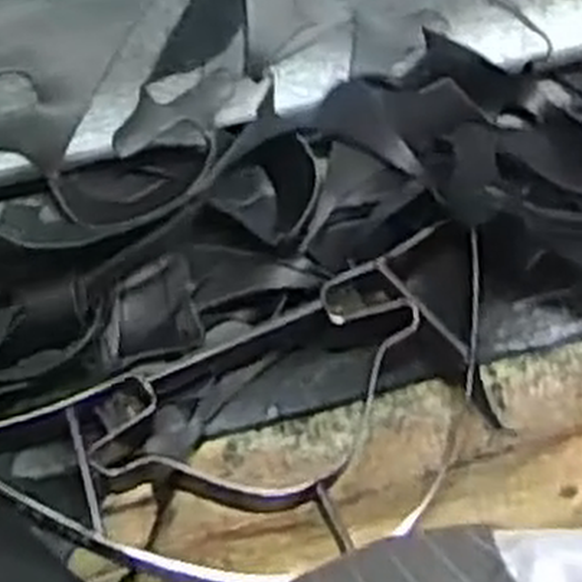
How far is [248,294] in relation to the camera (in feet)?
1.81

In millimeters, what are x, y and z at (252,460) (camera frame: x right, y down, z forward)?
(-19, 80, 543)

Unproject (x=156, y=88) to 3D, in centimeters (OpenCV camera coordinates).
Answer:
(-6.5, -9.8, 53.3)

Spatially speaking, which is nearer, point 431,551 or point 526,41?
point 431,551

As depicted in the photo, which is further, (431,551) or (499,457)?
(499,457)

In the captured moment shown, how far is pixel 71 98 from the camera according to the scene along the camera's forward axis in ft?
1.71

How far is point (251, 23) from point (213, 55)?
2.5 cm

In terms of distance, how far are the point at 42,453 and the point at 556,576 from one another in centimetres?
29.0

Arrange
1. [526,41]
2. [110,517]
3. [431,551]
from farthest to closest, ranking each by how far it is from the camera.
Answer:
[526,41] > [110,517] > [431,551]

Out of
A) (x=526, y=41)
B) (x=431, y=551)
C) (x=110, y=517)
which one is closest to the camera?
(x=431, y=551)

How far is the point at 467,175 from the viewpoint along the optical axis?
0.54 metres

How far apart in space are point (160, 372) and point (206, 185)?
0.304 feet

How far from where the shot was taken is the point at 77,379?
532 mm

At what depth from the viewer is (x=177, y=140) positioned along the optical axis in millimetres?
520

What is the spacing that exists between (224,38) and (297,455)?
0.21 m

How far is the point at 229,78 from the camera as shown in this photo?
53.9 cm

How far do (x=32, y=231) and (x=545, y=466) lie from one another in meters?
0.27

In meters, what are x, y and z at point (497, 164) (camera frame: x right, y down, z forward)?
(0.097, -0.060, 0.537)

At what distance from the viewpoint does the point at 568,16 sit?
58.2cm

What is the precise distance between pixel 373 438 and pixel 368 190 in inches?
4.75

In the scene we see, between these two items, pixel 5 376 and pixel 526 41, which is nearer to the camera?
pixel 5 376

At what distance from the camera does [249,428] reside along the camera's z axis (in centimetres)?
54.3

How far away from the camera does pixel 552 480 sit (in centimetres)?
54.0
